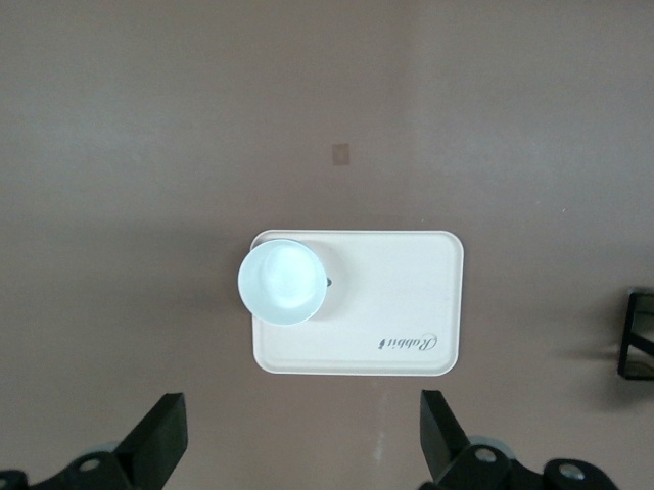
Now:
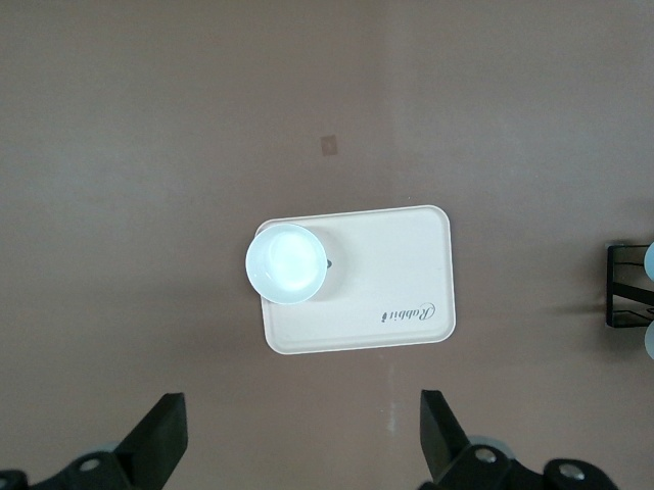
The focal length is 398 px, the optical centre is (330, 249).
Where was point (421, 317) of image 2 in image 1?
[421, 348]
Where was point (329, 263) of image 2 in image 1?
[329, 282]
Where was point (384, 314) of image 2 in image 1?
[382, 341]
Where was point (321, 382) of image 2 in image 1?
[308, 404]
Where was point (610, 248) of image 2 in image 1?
[633, 295]
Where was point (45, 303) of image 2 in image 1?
[20, 295]
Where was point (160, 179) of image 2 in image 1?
[153, 173]
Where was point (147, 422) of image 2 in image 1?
on the gripper
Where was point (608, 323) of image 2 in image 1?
[620, 373]
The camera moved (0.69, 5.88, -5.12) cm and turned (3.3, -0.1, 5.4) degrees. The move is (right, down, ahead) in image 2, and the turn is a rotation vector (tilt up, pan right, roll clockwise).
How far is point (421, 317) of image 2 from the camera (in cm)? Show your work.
Same point in image 1: (421, 348)
Lens distortion: small
With the camera's turn undone = (421, 348) rotated by (-3.3, 0.1, -5.4) degrees = (433, 363)
Shift in y = 363 - 317 = 46 px
Pixels from centre = 363 - 249 = 114 px
Depth = (focal length · move down - pixels from centre · move ahead) / shift = (398 · 5.88 - 114 · (-5.12)) / 46 = (2340.24 - (-583.68)) / 46 = 2923.92 / 46 = 63.6 cm
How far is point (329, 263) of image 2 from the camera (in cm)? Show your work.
Same point in image 1: (329, 282)
Lens distortion: small
With the camera's turn undone = (329, 282) rotated by (-3.3, 0.1, -5.4) degrees = (334, 305)
Shift in y = 305 - 263 = 42 px
Pixels from centre = 305 - 249 = 56 px
Depth = (focal length · move down - pixels from centre · move ahead) / shift = (398 · 5.88 - 56 · (-5.12)) / 42 = (2340.24 - (-286.72)) / 42 = 2626.96 / 42 = 62.5 cm
